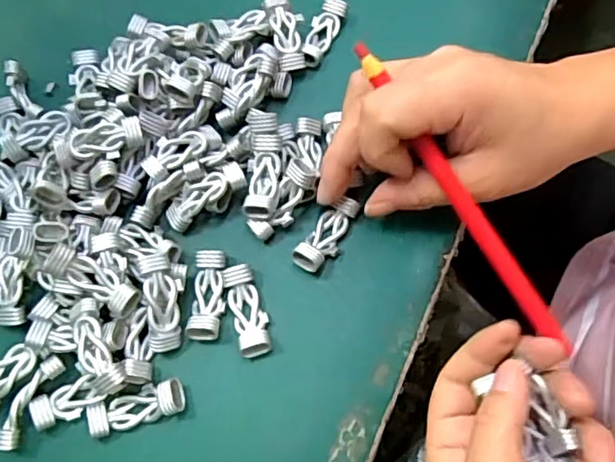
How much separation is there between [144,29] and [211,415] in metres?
0.22

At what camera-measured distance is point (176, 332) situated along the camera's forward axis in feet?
0.89

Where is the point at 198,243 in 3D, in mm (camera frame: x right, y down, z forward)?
(-57, 7, 298)

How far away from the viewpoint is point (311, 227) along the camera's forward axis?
29.6cm

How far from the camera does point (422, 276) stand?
28.6 cm

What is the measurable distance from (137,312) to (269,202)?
0.08 metres

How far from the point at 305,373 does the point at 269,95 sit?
15.6cm

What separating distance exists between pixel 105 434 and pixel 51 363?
0.135 ft

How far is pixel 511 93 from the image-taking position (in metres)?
0.24

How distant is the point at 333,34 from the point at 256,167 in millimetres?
103

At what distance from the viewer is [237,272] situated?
28.4 cm

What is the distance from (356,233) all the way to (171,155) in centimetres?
10.5

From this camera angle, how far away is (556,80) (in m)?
0.26

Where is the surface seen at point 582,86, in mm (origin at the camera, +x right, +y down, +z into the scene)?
(123, -64, 255)

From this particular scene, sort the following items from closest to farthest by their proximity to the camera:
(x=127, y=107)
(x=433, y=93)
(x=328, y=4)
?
1. (x=433, y=93)
2. (x=127, y=107)
3. (x=328, y=4)

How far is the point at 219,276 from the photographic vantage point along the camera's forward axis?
28.7 centimetres

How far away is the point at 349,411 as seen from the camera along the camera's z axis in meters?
0.26

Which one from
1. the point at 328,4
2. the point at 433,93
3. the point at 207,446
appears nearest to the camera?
the point at 433,93

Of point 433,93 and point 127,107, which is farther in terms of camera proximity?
point 127,107

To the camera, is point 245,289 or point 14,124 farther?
point 14,124

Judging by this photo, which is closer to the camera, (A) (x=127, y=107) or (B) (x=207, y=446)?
(B) (x=207, y=446)

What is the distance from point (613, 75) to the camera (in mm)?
262

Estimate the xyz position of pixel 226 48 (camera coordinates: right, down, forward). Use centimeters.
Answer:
(-4.6, -10.3, 32.2)
